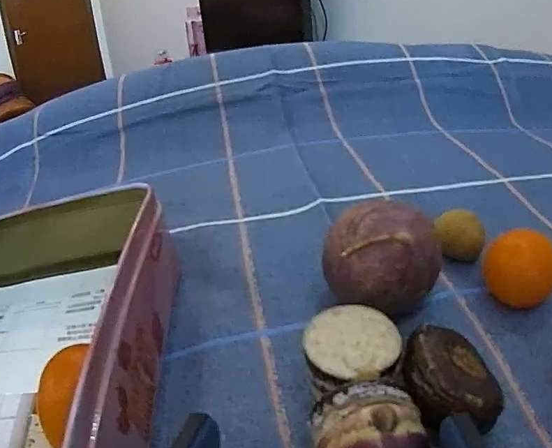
Question: Give the 3D distance separating the surface at [100, 354] and the surface at [445, 151]. I need it in centimetres.
Answer: ~27.5 cm.

Question: Which object, the surface at [445, 151] or the surface at [83, 44], has more distance to the camera?
Answer: The surface at [83, 44].

Question: What's farther from the viewpoint: the surface at [326, 269] or the surface at [353, 67]?
Answer: The surface at [353, 67].

